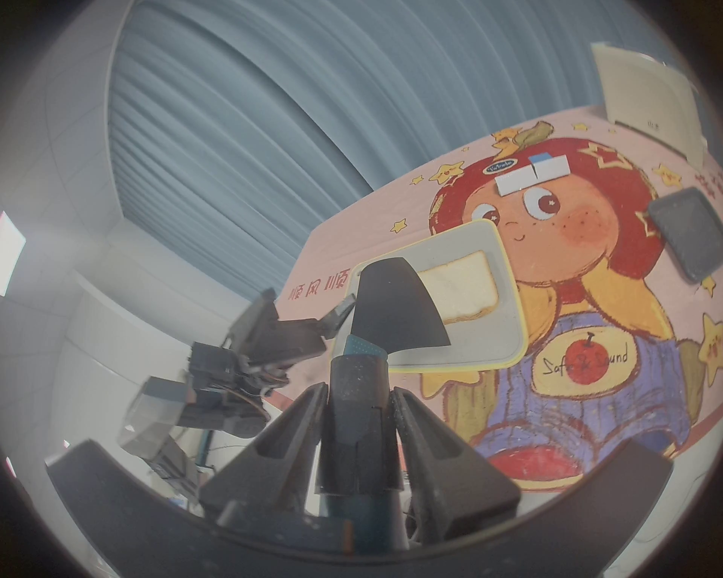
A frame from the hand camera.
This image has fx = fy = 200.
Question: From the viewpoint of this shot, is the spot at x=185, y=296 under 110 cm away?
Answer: no

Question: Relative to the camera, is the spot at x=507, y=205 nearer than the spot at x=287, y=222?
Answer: yes

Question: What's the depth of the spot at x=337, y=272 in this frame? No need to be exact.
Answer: approx. 42 cm

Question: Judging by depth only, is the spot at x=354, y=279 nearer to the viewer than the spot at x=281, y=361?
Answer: no

